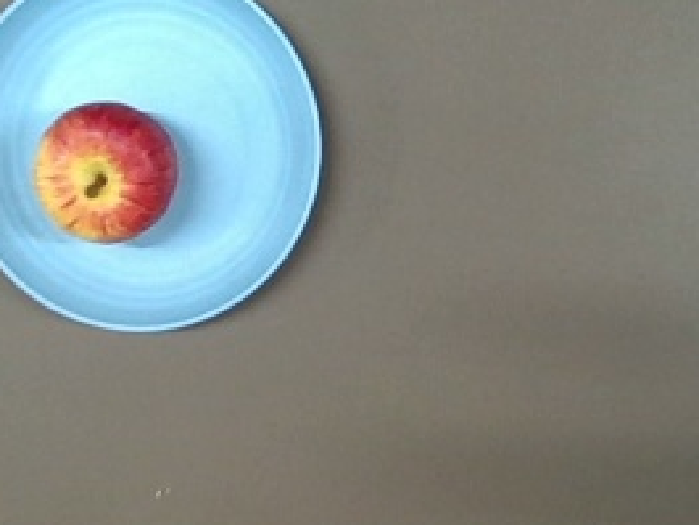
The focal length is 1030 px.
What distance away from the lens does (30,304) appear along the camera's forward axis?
1.892 ft

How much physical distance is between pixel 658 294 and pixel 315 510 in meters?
0.233

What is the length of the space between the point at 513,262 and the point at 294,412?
151 millimetres

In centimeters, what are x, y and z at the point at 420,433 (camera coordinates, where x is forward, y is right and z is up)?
(58.8, 4.1, -10.0)

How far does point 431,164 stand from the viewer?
0.576m

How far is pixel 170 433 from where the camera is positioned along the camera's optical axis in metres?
0.584

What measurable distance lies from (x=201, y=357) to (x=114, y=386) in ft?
0.174

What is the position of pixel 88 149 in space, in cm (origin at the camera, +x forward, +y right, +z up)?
(50.3, -12.8, 5.5)

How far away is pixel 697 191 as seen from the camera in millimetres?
581

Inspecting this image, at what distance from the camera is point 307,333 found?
58.2 centimetres

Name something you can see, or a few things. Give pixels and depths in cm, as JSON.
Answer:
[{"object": "apple", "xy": [106, 175], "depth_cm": 50.5}]

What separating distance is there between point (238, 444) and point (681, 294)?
0.268 metres

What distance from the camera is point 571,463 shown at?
592mm

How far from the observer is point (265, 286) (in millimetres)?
579

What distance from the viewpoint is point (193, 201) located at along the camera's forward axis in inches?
22.33
